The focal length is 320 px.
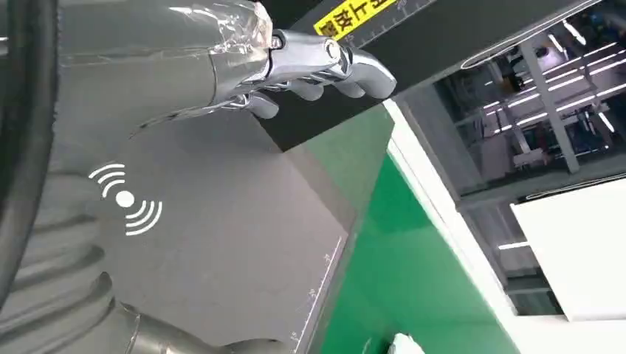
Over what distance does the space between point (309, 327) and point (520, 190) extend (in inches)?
98.99

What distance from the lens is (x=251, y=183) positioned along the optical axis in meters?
0.347

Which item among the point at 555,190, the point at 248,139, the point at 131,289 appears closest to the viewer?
the point at 131,289

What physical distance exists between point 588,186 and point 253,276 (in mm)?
2576

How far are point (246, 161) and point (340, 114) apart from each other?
115mm

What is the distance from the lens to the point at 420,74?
0.280 m

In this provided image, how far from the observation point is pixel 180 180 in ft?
0.932

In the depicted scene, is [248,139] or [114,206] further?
[248,139]

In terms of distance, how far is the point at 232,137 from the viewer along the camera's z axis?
1.131 ft

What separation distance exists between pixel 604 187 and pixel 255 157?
256.5 centimetres

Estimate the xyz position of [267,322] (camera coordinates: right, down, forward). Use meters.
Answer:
(-0.050, 0.142, 0.309)

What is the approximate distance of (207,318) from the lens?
0.863 feet

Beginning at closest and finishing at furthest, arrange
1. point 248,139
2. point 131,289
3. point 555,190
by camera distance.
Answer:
point 131,289 → point 248,139 → point 555,190

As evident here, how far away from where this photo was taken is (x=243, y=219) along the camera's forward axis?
32.4cm

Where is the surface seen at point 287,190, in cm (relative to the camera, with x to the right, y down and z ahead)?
(-3.8, 1.4, 38.3)

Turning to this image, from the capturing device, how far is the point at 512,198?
7.864 ft

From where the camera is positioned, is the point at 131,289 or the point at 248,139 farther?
the point at 248,139

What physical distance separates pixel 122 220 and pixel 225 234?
9.1 centimetres

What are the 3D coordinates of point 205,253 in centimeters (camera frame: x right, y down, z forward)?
(-10.1, 6.7, 28.1)

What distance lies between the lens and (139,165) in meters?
0.258

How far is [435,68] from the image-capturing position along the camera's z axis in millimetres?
272

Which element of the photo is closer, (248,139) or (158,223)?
(158,223)

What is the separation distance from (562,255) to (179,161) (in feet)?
9.722
